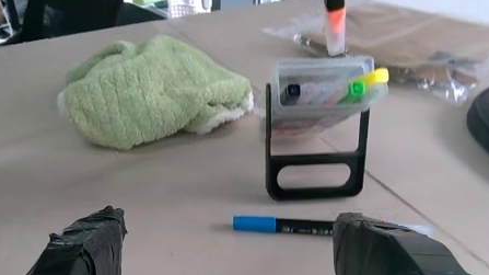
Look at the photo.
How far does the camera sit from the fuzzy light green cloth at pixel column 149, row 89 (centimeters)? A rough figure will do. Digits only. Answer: 40
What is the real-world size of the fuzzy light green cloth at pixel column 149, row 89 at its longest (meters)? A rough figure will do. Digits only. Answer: 0.18
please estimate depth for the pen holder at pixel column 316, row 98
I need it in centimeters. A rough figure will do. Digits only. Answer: 29
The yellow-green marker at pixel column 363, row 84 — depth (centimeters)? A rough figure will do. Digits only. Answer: 27
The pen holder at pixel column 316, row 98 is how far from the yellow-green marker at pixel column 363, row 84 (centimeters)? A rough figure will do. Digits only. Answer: 3
